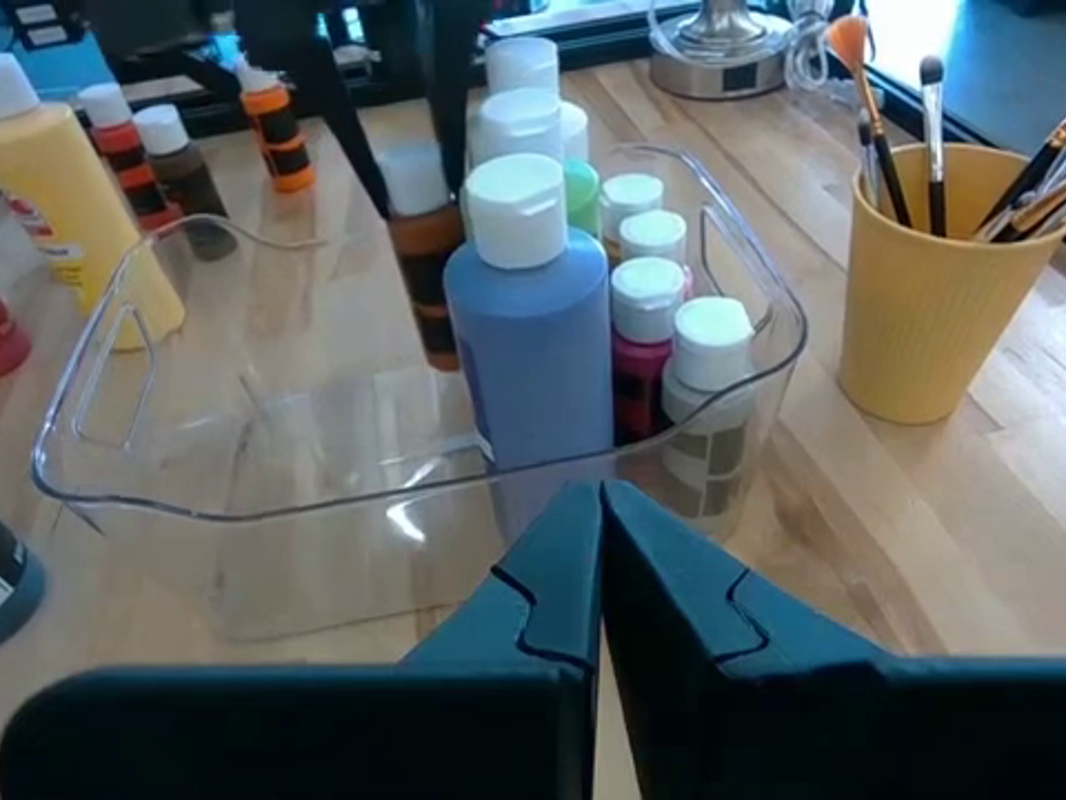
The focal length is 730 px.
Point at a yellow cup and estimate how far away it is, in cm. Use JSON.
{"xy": [938, 290], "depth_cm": 27.7}
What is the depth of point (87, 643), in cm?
29.5
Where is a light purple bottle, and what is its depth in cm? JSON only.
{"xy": [525, 278], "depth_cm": 20.6}
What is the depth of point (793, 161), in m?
0.53
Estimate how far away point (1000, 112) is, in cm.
223.7
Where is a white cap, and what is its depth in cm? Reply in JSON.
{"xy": [518, 181], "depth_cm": 19.5}
